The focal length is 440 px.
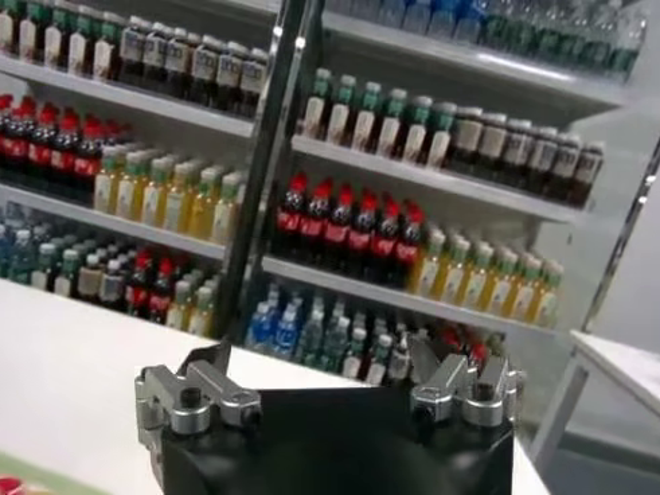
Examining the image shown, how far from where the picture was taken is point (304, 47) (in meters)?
1.11

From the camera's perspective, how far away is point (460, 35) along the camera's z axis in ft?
4.08

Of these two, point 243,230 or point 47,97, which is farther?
point 47,97

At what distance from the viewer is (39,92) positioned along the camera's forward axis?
1541 millimetres

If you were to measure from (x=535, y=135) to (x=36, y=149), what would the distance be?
4.719 ft

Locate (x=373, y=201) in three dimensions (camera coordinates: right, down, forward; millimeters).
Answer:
(126, -137, 1326)

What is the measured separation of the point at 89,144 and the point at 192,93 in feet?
1.12

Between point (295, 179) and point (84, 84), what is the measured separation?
2.119 ft

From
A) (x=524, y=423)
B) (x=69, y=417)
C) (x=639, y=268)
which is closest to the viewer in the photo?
(x=69, y=417)

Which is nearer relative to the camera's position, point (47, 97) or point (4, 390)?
point (4, 390)

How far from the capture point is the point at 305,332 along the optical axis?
4.400 ft

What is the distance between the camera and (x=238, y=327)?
132.3 centimetres

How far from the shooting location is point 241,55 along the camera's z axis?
1242mm

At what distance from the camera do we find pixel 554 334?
132.7 cm

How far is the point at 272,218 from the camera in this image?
4.105 feet

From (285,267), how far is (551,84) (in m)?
0.89

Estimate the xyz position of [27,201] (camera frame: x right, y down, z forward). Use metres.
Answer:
(-0.881, -0.135, 1.243)

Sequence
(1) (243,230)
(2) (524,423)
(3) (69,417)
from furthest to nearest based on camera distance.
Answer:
(2) (524,423)
(1) (243,230)
(3) (69,417)

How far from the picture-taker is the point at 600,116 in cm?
139.4

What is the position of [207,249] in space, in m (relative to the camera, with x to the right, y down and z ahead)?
(-0.356, 0.006, 1.272)

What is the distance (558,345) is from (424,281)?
1.446 feet

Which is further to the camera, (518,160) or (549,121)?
(549,121)

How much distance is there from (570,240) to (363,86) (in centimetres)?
79.1
